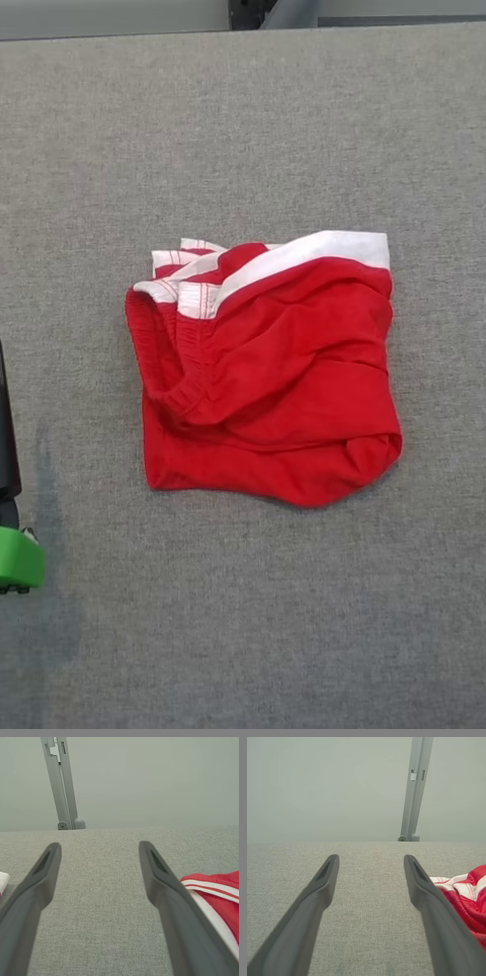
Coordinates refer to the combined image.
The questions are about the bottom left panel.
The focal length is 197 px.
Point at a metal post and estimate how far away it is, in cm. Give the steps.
Position in the image: (56, 768)
Edges: (45, 761), (68, 757)
Size in the image = √((68 − 45)² + (761 − 757)²) = 23 px
Actual size ≈ 7.5 cm
Depth = focal length × actual size / size in the image = 197 × 7.5 / 23 = 64.2 cm
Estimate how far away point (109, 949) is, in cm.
18.2
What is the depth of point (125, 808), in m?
0.682
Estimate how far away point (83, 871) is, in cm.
27.8
